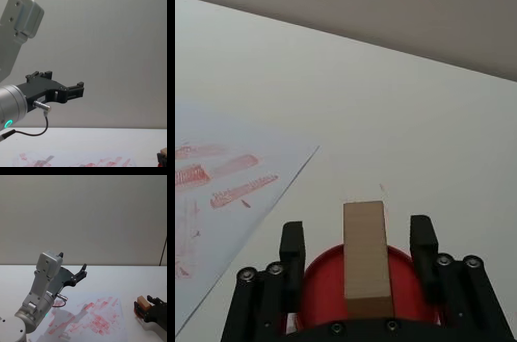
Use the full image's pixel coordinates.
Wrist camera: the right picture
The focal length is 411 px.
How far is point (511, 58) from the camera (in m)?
0.34
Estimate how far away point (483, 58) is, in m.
0.35
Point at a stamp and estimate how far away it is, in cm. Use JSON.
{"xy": [365, 261], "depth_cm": 14.8}
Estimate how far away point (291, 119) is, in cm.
30.5
